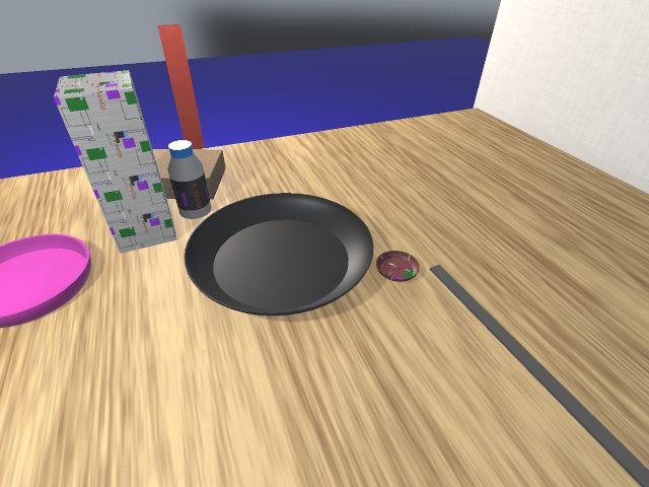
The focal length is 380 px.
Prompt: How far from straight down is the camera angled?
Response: Roughly 51 degrees

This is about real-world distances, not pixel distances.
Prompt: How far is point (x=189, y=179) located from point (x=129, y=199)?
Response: Roughly 3.4 inches

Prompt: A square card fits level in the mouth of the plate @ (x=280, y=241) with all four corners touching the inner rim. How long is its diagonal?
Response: Roughly 9.1 inches

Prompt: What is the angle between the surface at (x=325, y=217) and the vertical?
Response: Roughly 53 degrees

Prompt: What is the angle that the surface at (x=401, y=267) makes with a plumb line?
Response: Roughly 90 degrees

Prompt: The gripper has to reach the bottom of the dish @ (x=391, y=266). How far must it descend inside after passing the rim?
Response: Roughly 0.3 inches

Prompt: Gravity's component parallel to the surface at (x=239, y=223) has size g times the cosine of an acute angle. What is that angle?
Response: Roughly 56 degrees

